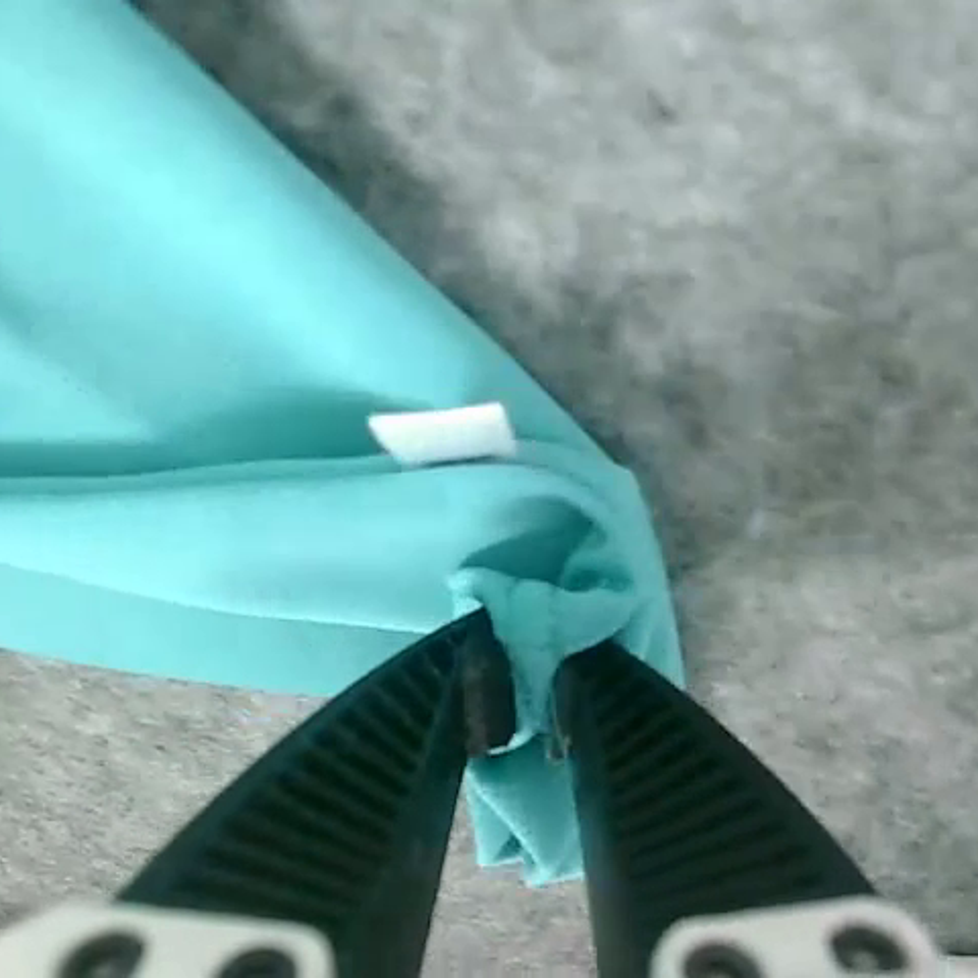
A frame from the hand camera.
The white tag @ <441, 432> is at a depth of 0.116 m.
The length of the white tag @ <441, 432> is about 0.018 m.
